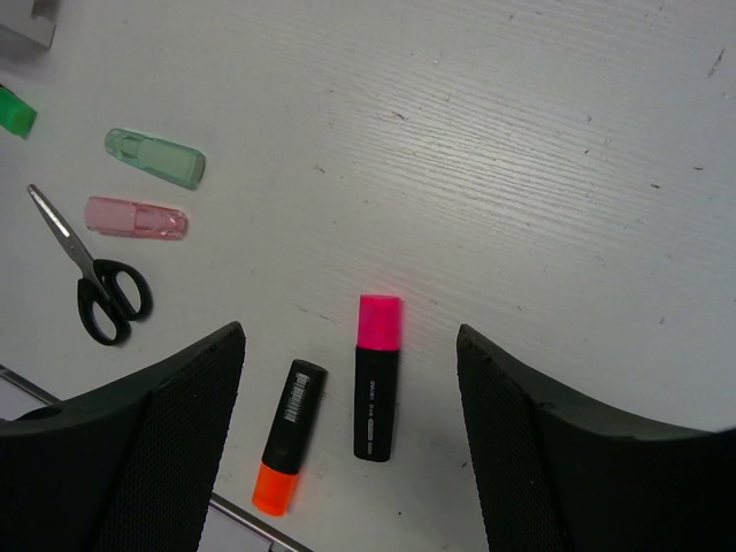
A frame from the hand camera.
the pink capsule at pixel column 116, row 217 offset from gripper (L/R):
Left 183 millimetres
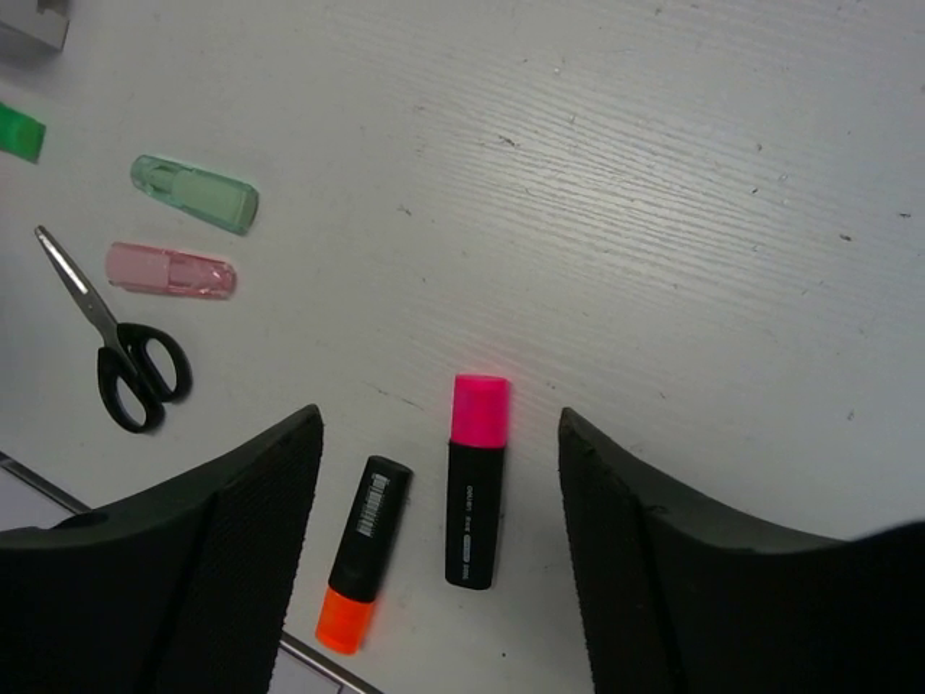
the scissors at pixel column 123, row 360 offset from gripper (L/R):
Left 203 millimetres
